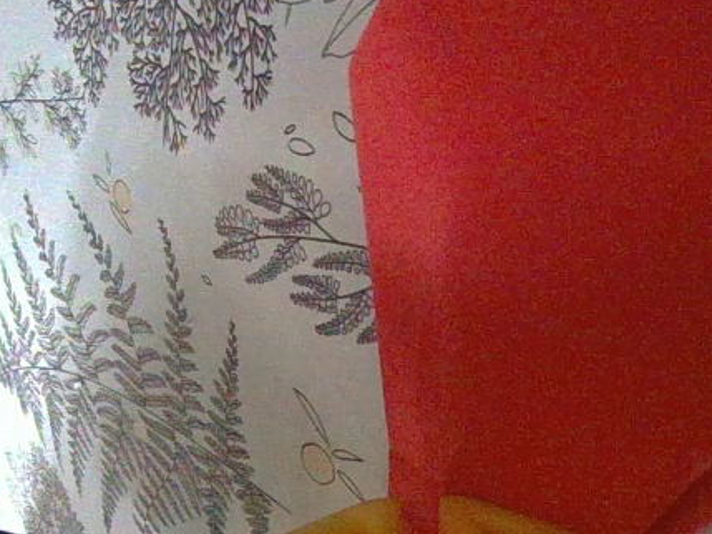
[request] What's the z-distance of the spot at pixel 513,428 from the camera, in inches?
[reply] About 3 in.
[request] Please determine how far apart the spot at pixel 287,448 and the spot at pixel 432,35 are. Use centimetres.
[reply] Best guess: 8 cm.
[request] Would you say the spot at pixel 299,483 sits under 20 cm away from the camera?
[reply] yes
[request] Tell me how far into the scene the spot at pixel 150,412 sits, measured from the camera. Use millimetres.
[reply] 158 mm from the camera.
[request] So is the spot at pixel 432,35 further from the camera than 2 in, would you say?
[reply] yes
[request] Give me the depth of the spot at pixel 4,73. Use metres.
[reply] Depth: 0.18 m.
